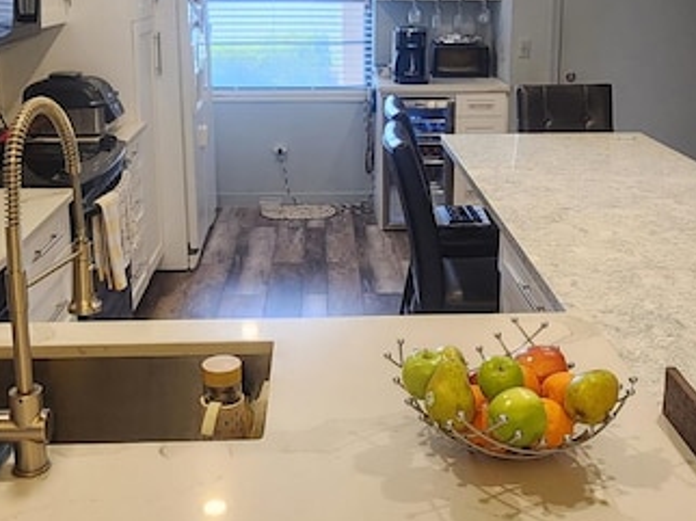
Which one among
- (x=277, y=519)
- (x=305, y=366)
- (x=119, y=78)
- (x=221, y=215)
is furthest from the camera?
(x=221, y=215)

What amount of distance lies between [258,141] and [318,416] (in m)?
4.84

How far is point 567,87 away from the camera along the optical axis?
4.21 metres

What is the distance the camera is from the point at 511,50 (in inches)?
210

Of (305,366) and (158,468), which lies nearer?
(158,468)

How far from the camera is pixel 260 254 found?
5.22 metres

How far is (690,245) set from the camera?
7.69ft

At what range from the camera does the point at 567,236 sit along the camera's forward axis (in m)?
2.41

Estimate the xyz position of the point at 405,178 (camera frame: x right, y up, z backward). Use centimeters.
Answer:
(18, 26, -288)

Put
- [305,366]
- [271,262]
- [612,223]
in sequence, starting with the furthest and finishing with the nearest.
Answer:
[271,262] → [612,223] → [305,366]

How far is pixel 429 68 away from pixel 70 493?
482cm

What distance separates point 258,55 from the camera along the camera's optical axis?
19.7 feet

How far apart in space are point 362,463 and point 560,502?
268 millimetres

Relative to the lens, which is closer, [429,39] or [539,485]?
[539,485]

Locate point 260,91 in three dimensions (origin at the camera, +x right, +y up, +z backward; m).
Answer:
(-0.58, 1.12, -6.00)

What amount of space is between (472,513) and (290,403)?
1.28 feet

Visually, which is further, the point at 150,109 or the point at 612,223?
the point at 150,109

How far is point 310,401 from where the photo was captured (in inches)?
57.2

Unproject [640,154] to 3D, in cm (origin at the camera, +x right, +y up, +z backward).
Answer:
(115, 42, -352)

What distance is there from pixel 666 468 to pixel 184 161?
3.82m

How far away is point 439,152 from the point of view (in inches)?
212

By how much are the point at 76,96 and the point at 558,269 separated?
2.32m

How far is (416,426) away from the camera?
1363 mm
